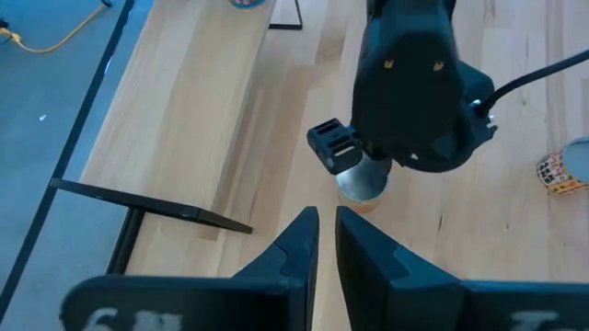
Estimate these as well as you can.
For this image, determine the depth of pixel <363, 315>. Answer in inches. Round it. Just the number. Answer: 3
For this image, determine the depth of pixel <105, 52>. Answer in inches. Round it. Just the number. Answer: 75
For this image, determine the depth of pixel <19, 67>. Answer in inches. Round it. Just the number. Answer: 78
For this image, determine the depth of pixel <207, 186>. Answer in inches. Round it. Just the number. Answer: 14
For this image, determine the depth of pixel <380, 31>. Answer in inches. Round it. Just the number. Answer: 7
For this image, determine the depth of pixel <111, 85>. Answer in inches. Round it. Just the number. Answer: 71
